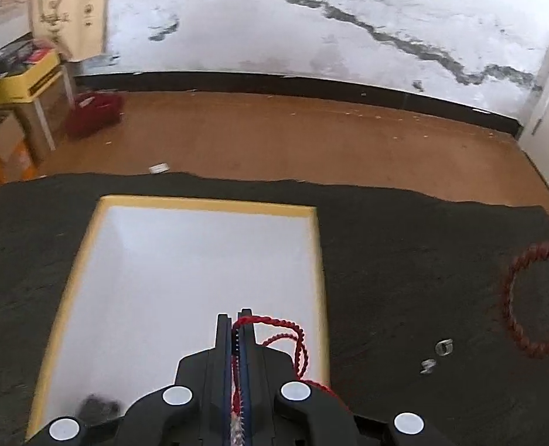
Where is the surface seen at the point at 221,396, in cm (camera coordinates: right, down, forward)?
(-1.2, 4.1, 7.8)

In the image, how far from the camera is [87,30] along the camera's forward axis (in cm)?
117.9

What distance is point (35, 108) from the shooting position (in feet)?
3.414

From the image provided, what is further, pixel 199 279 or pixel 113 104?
pixel 113 104

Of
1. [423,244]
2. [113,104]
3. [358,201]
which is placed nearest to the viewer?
[423,244]

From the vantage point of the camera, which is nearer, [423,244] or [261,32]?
[423,244]

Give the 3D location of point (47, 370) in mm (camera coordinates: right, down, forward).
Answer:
(-192, 128, 245)

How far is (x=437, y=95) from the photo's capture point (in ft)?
5.426

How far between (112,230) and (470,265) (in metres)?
0.532

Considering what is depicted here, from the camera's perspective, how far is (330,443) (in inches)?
2.46

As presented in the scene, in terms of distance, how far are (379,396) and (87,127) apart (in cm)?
142.5

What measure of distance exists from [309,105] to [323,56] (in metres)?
0.244

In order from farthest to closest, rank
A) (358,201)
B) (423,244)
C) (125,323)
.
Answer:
(358,201), (423,244), (125,323)

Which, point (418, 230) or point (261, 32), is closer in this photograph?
point (418, 230)

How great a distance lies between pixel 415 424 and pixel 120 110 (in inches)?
63.47

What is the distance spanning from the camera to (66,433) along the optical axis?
0.187 feet

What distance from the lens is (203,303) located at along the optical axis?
1.385ft

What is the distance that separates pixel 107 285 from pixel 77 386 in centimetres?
13.4

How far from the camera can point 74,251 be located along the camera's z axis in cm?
44.7

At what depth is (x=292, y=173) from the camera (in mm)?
1305

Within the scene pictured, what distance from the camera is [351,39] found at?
4.766 ft

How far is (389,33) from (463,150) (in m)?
0.660

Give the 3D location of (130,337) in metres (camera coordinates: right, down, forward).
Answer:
(-0.165, 0.133, 0.378)
